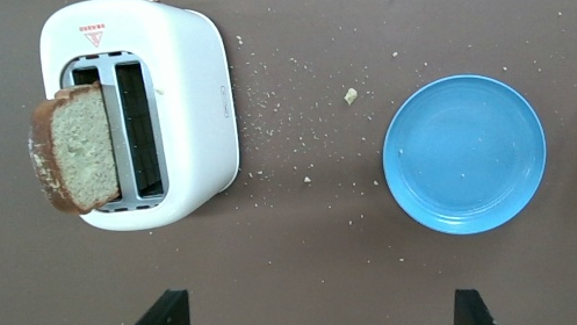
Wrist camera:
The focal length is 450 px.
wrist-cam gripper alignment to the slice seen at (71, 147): 224 mm to the left; 28 mm up
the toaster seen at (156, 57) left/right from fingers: 168 mm to the left
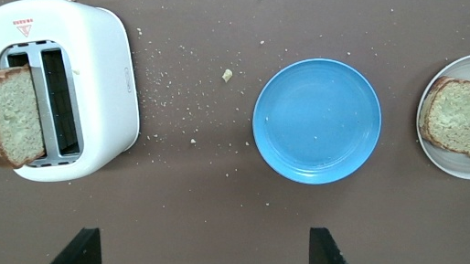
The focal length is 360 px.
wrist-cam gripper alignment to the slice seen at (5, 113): 224 mm to the left; 32 mm up
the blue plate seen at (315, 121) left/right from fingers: 148 mm to the right
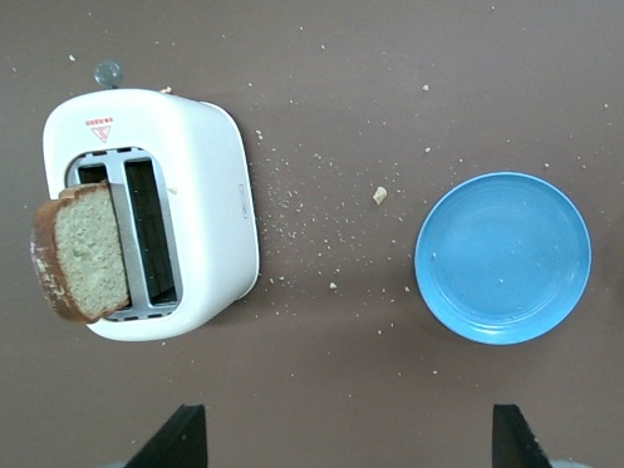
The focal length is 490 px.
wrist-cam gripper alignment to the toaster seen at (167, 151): 170 mm to the left; 108 mm up
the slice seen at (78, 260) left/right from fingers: 223 mm to the left
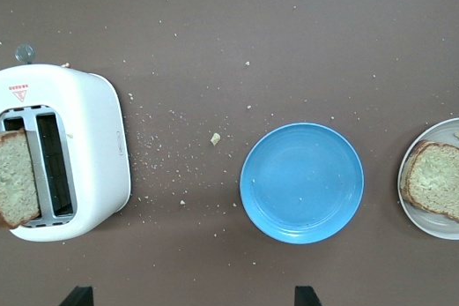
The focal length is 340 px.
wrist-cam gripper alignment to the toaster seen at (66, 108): 170 mm to the left; 108 mm up
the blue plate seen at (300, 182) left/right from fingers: 148 mm to the right
